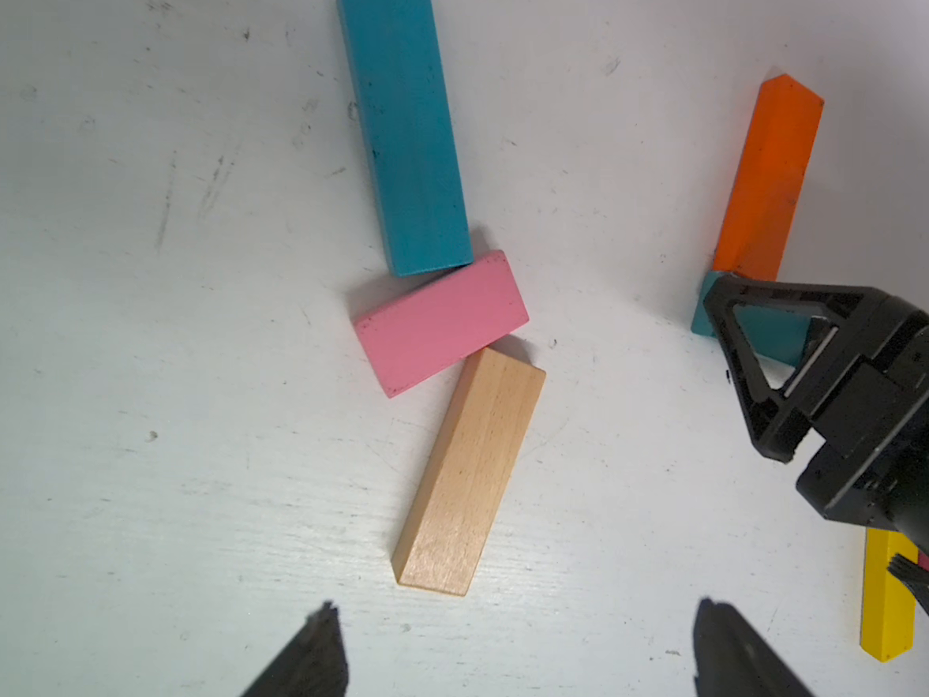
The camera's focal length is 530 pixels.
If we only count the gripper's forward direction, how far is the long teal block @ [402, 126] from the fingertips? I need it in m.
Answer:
0.125 m
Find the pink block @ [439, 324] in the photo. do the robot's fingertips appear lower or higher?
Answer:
Lower
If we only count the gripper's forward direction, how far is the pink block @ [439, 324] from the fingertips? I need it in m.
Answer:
0.108 m
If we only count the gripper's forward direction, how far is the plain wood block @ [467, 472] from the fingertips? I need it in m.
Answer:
0.095 m
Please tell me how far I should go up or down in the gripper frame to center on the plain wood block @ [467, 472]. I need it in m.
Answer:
Down 0.047 m
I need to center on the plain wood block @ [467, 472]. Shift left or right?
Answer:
Left
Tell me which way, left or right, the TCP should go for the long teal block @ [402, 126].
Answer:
Left
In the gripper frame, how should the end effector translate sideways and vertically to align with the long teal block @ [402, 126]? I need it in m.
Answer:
Left 0.042 m, up 0.065 m
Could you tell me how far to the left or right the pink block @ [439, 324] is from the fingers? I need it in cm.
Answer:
Left 3.3 cm
